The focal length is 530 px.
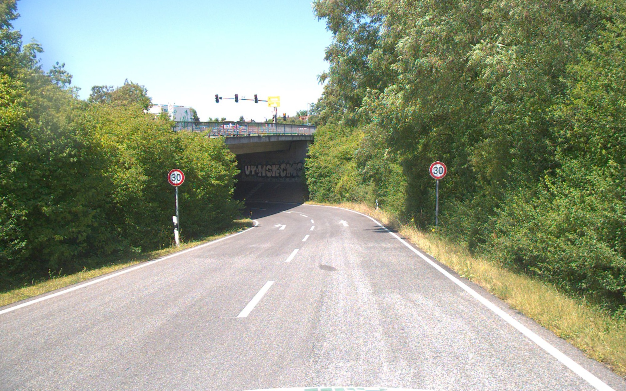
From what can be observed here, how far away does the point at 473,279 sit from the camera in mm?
9679

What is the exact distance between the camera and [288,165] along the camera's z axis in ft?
198

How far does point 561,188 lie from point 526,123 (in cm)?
192

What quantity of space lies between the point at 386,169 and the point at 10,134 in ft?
69.4

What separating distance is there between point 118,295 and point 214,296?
1.67 meters

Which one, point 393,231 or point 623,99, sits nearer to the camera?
point 623,99

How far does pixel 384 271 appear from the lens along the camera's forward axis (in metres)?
10.7

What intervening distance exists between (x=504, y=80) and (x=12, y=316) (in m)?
8.36

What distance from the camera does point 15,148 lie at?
466 inches

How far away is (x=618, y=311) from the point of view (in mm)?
5947

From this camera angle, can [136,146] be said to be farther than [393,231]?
No

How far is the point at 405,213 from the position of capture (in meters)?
25.1

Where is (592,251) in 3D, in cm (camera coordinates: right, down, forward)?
(357, 73, 686)

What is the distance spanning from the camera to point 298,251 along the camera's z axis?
15.0 meters

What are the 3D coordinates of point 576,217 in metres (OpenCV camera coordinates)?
(3.84, 0.36, 7.82)

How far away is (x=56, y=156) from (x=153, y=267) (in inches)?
127

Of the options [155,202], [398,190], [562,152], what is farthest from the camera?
[398,190]

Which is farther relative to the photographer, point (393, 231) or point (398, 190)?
point (398, 190)

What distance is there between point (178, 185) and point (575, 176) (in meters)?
14.0

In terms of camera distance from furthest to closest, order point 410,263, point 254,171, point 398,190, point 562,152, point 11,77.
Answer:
point 254,171
point 398,190
point 11,77
point 410,263
point 562,152

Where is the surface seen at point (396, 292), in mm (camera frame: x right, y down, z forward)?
(1248, 1514, 8360)

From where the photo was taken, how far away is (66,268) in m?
13.3

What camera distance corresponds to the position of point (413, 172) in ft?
71.7
